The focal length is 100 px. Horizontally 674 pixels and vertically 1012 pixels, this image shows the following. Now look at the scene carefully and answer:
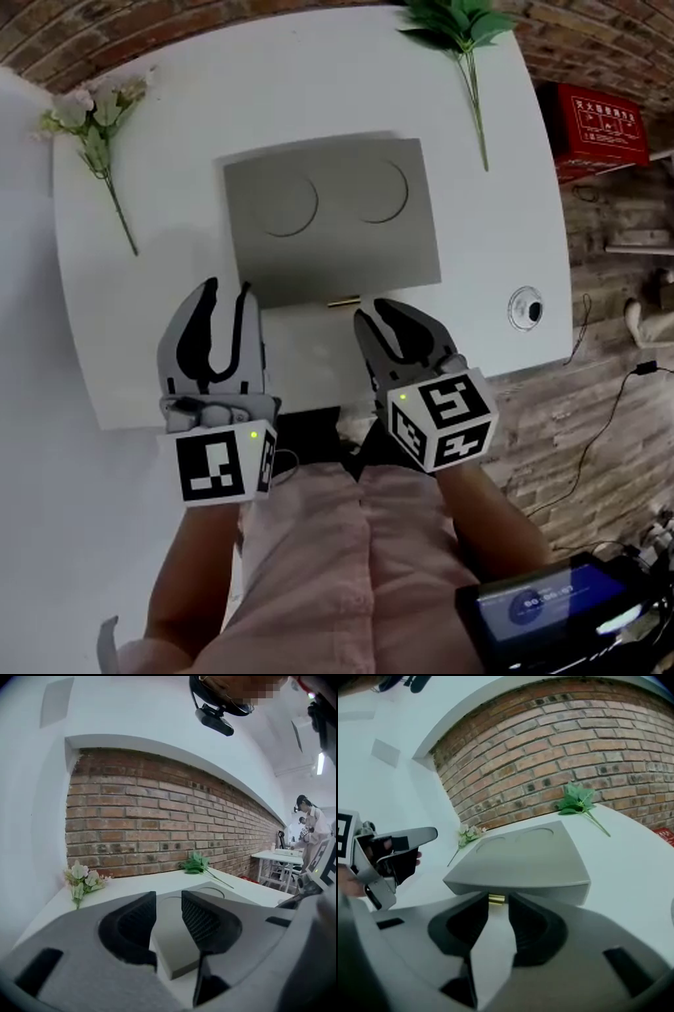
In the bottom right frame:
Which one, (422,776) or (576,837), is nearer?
(576,837)

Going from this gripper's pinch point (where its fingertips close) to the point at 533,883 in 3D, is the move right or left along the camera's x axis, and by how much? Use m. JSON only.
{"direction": "right", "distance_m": 0.046}

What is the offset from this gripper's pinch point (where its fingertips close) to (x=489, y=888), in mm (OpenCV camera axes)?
(-6, 8, 20)

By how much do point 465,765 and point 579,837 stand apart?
2.074 feet

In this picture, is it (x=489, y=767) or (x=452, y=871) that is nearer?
(x=452, y=871)

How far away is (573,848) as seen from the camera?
0.405 feet

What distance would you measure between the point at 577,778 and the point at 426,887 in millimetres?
748

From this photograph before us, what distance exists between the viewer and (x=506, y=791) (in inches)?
18.38

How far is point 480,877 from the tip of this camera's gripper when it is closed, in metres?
0.05

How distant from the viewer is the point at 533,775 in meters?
0.40

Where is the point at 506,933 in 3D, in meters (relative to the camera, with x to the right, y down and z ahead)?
(0.003, 0.114, 0.101)

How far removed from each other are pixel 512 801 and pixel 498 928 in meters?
0.50

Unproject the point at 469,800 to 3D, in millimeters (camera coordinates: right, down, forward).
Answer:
(-218, -266, 546)

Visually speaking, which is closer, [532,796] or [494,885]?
[494,885]

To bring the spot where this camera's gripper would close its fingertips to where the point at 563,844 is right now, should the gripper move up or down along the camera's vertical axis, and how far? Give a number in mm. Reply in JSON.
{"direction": "up", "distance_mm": 51}

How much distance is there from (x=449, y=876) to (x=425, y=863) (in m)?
0.41

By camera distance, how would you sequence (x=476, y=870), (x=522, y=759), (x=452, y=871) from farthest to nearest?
(x=522, y=759) > (x=452, y=871) > (x=476, y=870)

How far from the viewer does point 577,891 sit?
0.276ft

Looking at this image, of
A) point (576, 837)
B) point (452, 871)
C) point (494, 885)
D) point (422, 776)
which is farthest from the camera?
point (422, 776)

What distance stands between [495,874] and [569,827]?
0.27m

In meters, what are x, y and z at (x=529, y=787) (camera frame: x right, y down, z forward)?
(0.114, -0.269, 0.430)

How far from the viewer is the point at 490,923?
120mm

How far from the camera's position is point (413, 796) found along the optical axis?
0.38 meters

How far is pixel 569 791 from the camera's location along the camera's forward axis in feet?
1.11

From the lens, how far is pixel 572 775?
13.66 inches

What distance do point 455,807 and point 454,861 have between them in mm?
411

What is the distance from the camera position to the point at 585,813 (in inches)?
12.13
